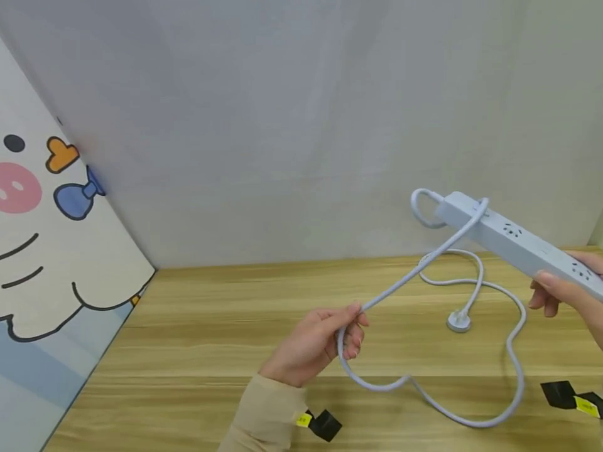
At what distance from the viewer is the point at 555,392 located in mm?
333

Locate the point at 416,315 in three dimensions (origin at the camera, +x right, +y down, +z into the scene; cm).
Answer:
(21.6, 18.6, 59.9)

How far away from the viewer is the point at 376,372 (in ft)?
1.672

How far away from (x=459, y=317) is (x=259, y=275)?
411 millimetres

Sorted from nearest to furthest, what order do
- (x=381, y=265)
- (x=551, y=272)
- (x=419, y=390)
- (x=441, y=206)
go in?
(x=551, y=272)
(x=441, y=206)
(x=419, y=390)
(x=381, y=265)

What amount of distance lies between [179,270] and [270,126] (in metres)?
0.442

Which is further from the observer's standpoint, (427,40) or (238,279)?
(238,279)

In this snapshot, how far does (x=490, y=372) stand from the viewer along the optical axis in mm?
486

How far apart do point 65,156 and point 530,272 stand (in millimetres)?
738

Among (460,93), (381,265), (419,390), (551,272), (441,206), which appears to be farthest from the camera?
(381,265)

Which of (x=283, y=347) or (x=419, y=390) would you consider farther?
(x=419, y=390)

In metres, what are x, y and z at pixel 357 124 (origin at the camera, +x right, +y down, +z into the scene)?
(0.103, -0.205, 0.583)

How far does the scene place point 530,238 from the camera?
325mm

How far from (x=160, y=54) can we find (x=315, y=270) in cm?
54.7

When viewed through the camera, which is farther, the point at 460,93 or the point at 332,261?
the point at 332,261

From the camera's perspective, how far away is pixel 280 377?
37.4cm

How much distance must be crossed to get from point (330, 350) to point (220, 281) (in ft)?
1.282

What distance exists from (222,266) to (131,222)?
0.231m

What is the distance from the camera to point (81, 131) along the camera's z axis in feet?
2.122

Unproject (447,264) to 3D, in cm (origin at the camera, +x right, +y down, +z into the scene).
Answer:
(31.4, 9.3, 68.4)

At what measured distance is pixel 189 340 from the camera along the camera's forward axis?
621mm

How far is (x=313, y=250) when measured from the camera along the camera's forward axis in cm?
70.3

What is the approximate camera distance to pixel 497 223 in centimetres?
33.0
